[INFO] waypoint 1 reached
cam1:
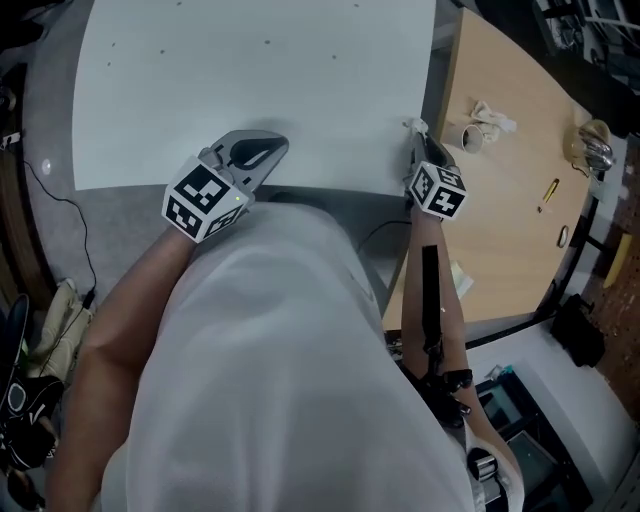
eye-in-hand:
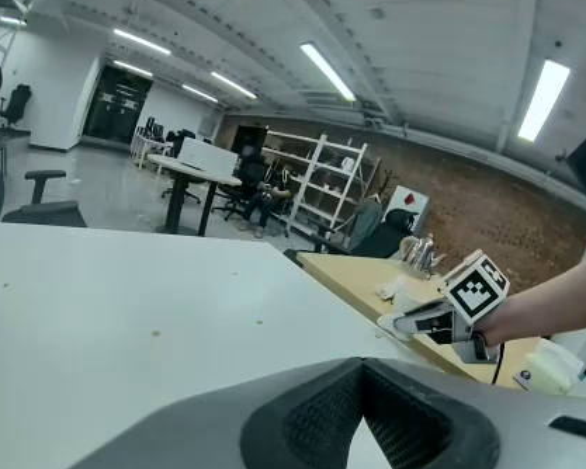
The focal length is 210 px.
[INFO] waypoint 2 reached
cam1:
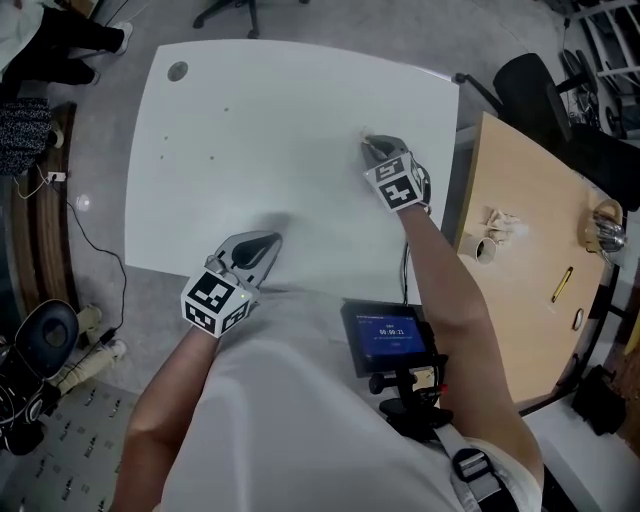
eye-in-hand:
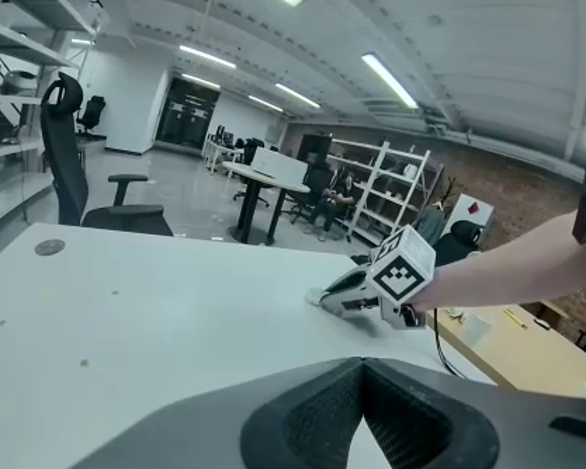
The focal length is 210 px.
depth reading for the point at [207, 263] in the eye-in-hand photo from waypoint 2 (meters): 0.41
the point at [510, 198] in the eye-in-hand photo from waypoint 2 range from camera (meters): 2.15
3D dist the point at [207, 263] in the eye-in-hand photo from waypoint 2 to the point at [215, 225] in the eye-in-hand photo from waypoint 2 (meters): 2.39
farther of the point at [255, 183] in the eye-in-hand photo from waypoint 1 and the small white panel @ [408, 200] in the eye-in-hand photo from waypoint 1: point at [255, 183] in the eye-in-hand photo from waypoint 1
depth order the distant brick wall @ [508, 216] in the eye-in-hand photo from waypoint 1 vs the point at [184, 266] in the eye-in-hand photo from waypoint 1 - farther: distant brick wall @ [508, 216] in the eye-in-hand photo from waypoint 1
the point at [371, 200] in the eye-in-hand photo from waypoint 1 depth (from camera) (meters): 3.19
